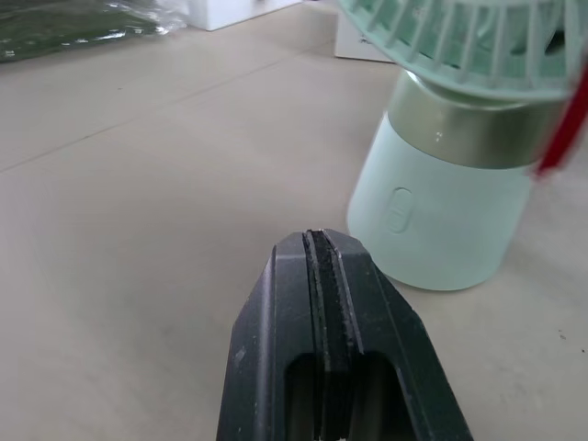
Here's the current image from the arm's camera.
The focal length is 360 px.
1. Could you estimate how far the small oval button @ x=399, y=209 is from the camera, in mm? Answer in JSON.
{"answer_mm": 156}
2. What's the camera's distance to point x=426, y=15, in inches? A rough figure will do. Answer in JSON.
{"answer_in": 4}
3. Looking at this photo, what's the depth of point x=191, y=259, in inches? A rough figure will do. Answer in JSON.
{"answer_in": 7}
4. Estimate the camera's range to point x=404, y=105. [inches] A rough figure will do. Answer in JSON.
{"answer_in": 6}
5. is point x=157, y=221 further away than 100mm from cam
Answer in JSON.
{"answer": true}
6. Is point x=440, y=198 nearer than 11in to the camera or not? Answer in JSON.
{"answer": true}
